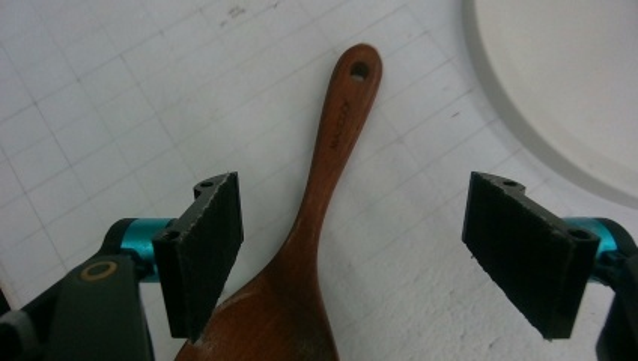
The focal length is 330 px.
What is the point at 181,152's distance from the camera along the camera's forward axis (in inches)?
6.37

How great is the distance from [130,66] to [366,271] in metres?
0.16

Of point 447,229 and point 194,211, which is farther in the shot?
point 447,229

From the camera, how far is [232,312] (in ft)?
0.46

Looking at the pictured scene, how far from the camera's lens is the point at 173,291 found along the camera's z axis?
6.4cm

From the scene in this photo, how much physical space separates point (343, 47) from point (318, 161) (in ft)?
0.22

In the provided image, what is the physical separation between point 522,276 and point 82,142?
0.628 ft

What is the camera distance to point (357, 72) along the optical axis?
0.17m

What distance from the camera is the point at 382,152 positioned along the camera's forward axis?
163 millimetres

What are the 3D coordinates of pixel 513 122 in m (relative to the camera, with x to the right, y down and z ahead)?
(0.098, -0.029, 0.162)

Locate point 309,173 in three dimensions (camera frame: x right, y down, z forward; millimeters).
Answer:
(-4, -4, 152)

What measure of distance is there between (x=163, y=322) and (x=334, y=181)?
10.1cm

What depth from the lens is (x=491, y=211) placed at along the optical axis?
0.293 feet

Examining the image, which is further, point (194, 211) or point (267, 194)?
point (267, 194)

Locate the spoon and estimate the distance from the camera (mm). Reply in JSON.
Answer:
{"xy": [324, 181], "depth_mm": 150}

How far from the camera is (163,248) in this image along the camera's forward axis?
6.2 centimetres

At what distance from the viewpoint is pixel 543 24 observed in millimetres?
159
